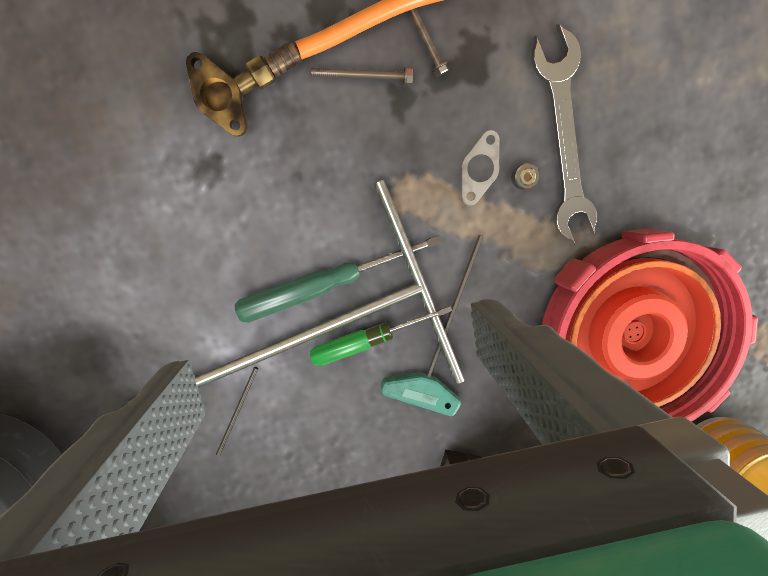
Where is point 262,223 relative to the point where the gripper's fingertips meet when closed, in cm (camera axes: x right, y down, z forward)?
(-8.0, -8.0, 18.9)

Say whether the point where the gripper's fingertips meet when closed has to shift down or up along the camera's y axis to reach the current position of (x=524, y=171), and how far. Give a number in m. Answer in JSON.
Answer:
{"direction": "up", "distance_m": 0.122}

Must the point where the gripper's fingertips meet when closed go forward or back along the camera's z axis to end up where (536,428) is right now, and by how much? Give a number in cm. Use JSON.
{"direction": "back", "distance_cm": 5.3}

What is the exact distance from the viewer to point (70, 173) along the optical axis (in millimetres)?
350

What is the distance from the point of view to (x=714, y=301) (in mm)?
394

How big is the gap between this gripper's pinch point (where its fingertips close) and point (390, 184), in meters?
0.22

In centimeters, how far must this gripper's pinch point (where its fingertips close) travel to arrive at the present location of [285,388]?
24.1

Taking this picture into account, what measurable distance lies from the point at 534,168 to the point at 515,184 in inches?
0.74

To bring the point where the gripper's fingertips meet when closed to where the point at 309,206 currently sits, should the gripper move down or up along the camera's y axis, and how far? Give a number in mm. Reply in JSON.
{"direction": "up", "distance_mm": 94}

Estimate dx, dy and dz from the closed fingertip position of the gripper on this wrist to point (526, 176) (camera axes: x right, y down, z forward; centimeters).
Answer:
(13.5, -11.9, 19.3)

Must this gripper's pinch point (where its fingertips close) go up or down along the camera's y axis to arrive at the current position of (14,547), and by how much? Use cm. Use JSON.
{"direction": "down", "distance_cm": 2.2}

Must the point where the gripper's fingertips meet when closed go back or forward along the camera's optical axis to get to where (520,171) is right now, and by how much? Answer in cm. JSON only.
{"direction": "forward", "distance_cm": 18.9}

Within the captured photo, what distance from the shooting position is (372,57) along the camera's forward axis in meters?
0.35

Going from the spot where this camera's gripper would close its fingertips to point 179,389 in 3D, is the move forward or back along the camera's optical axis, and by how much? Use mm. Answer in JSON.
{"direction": "back", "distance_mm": 20}

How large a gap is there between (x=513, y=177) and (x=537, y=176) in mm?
19

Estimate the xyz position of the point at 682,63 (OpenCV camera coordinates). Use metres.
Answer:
(0.243, -0.183, 0.375)

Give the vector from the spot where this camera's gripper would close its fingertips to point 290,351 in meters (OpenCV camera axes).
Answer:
(-0.062, 0.027, 0.215)

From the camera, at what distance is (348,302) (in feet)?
1.29

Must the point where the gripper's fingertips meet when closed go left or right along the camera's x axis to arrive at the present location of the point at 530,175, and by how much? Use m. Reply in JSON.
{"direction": "right", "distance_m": 0.138}

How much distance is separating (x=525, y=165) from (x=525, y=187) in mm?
17
